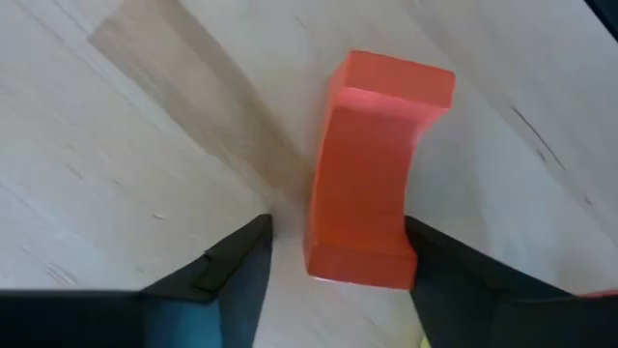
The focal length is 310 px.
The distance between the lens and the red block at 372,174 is 96 mm.
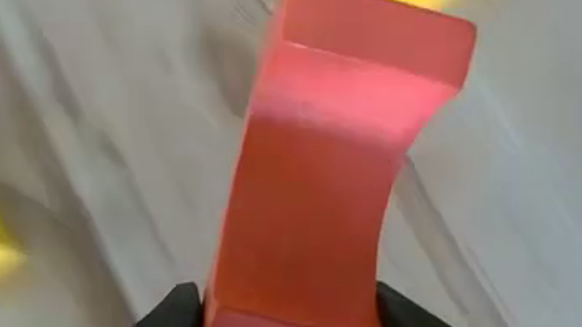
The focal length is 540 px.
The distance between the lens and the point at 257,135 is 97 mm.
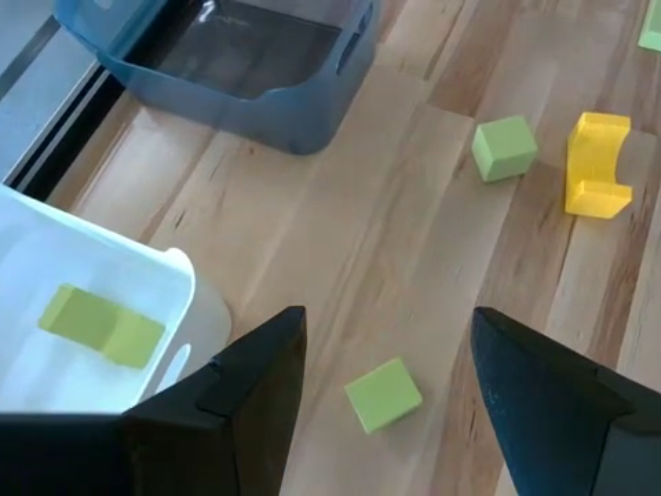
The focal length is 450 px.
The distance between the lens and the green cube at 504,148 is 282 mm.
